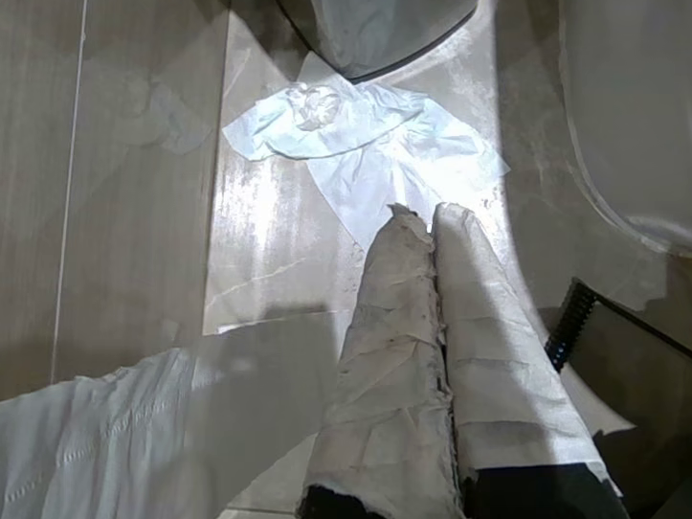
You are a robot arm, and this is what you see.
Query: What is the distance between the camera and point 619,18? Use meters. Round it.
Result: 0.51 m.
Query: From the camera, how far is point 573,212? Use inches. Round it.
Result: About 24 in.
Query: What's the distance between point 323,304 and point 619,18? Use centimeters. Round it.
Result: That's roughly 37 cm.
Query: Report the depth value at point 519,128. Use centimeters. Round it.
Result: 62 cm or so.
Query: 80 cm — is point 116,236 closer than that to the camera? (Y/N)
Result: Y
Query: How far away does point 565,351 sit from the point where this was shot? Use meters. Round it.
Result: About 0.62 m.
